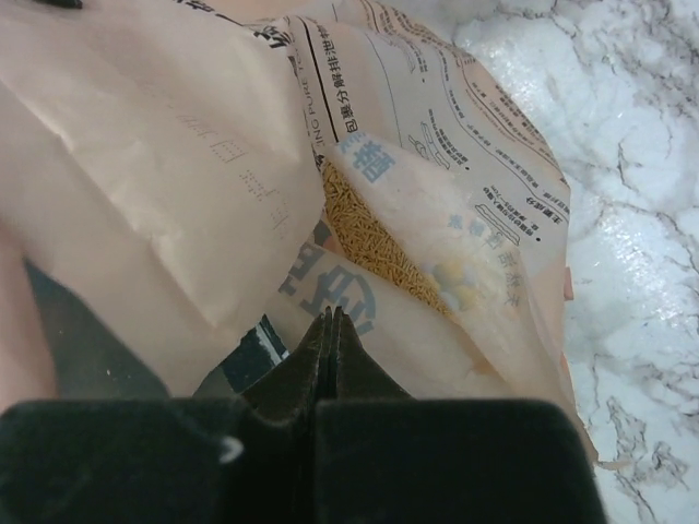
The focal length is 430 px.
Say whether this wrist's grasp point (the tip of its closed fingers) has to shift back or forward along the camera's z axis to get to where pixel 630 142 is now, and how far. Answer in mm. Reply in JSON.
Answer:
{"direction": "forward", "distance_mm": 110}

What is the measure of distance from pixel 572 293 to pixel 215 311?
0.258 metres

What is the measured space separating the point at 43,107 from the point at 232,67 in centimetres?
4.8

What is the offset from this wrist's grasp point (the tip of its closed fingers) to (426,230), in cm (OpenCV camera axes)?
(3.2, -3.1, 0.2)

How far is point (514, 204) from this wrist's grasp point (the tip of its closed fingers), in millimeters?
96

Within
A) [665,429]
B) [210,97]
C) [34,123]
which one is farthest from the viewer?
[665,429]

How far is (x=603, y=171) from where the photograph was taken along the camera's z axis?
0.874 feet

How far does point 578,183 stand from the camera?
272mm

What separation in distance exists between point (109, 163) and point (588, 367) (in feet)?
1.001

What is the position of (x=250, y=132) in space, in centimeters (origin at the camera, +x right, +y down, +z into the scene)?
(-2.6, -3.4, 11.0)

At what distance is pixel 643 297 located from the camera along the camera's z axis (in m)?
0.271

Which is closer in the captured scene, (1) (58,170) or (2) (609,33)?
(1) (58,170)

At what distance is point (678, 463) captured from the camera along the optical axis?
280 millimetres

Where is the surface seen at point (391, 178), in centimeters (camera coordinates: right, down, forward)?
(1.4, -3.0, 15.0)

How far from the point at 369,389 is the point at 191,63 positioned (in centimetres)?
9.6

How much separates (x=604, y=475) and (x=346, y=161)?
297 mm

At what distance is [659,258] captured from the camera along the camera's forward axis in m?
0.265

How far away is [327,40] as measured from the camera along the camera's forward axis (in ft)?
0.489

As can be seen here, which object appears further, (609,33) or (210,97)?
(609,33)

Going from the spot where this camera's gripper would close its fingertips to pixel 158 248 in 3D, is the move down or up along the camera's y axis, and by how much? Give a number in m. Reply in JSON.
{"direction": "up", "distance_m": 0.023}

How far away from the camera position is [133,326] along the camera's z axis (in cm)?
9.4

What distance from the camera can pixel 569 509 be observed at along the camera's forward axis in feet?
0.094

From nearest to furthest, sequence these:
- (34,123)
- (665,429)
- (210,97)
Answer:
(34,123) → (210,97) → (665,429)

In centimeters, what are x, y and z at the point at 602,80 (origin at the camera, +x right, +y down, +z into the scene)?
(15.2, -11.2, 25.8)

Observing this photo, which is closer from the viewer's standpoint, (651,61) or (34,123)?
(34,123)

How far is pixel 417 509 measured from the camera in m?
0.029

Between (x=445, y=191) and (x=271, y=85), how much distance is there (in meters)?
0.070
